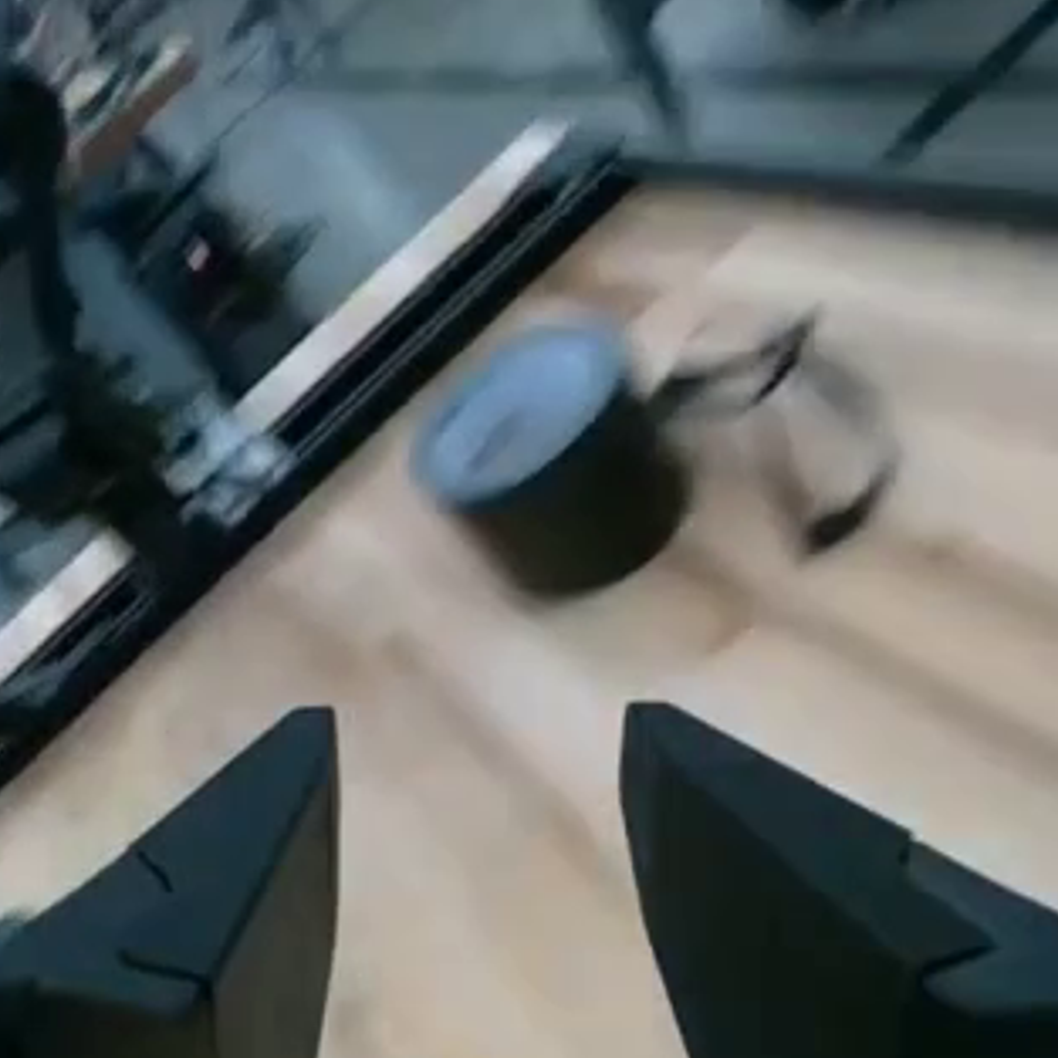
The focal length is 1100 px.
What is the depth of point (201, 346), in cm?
257.9
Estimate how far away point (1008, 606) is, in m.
0.356
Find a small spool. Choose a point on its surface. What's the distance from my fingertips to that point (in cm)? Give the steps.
Where the fingertips would meet: pixel (483, 760), depth: about 10.9 cm
Small spool: pixel (542, 461), depth: about 42.9 cm
Ahead = object depth - fingertip depth = 42.9 - 10.9 = 32.0 cm
Right of the fingertips: about 5.4 cm
Down from the fingertips: about -6.2 cm
Total distance = sqrt(ahead^2 + right^2 + down^2) = sqrt(32.0^2 + 5.4^2 + (-6.2)^2) = 33.0 cm
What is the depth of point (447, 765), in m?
0.460
